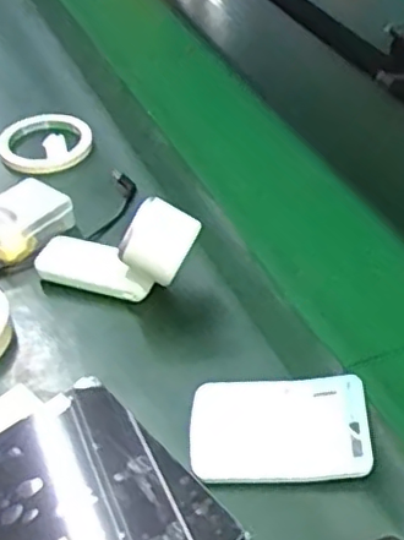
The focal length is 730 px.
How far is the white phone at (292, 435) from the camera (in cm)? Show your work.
Edge pixels: (189, 438), (370, 428)
Actual size across the line of sight ≈ 12.1 cm
Size in pixels = sqrt((370 - 189)^2 + (438 - 428)^2) = 181 px
Depth = focal length * actual size / size in pixels = 730 * 12.1 / 181 = 48.8 cm
